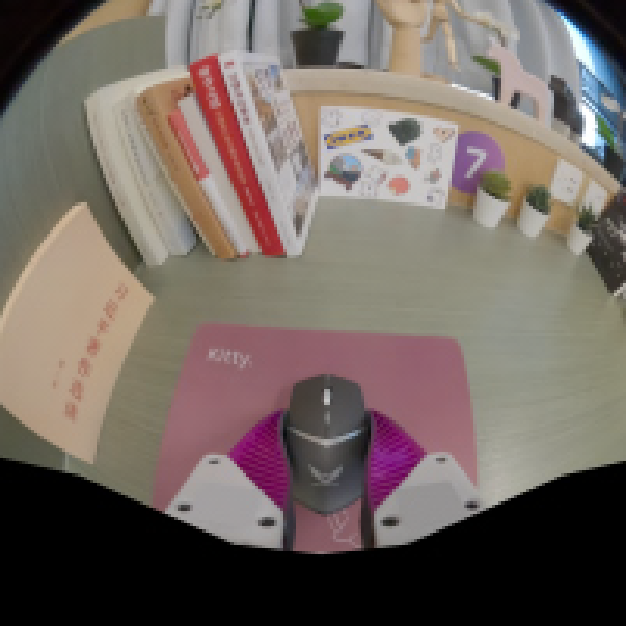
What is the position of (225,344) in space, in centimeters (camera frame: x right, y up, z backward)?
(-8.3, -3.0, -24.9)

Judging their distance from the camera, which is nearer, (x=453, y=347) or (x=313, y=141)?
(x=453, y=347)

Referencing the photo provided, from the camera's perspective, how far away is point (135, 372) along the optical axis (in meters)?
0.234

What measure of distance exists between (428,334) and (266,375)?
157 mm

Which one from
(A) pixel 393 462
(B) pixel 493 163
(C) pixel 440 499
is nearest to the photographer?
(C) pixel 440 499

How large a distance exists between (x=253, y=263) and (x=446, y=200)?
336mm

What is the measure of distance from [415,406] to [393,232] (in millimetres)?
239

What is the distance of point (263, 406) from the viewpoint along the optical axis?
0.212m

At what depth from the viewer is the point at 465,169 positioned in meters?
0.346

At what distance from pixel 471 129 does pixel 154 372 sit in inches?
20.81

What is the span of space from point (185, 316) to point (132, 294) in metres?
0.072

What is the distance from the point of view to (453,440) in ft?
0.599

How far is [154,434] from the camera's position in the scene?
0.196 meters

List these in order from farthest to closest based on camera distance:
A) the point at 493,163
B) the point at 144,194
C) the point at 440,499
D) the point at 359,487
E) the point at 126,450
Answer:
the point at 493,163 > the point at 144,194 > the point at 126,450 > the point at 359,487 > the point at 440,499

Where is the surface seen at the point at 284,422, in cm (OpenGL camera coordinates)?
(-1.4, -5.5, -13.0)

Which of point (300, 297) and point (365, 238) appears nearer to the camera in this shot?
point (300, 297)

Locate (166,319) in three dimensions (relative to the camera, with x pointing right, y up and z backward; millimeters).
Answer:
(-164, -8, -274)

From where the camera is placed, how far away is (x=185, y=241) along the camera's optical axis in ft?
1.068

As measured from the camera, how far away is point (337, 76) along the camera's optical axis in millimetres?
268

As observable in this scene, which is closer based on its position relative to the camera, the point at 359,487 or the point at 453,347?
the point at 359,487

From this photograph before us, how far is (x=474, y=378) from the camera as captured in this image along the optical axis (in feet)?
0.710

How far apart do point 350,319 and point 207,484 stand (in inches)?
8.23

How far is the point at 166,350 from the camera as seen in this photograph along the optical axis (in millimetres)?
250
